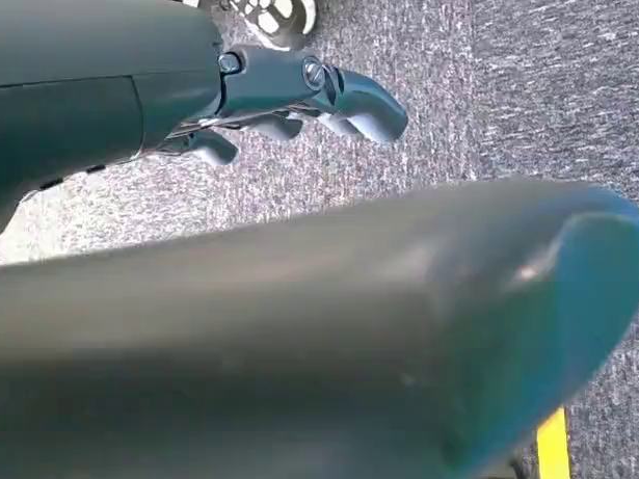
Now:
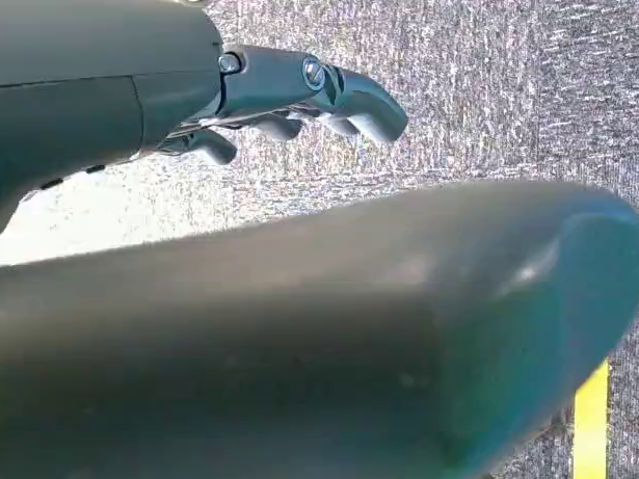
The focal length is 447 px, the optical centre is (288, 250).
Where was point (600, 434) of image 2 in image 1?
out of view
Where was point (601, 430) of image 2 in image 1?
out of view
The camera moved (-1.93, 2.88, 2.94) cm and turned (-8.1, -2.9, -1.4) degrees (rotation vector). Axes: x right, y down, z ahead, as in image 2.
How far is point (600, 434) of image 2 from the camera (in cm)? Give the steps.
In image 1: out of view, so can't triangulate
Depth by eye ≈ 35.2 cm
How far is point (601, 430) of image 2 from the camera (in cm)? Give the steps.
In image 1: out of view, so can't triangulate
Depth by eye ≈ 35.1 cm
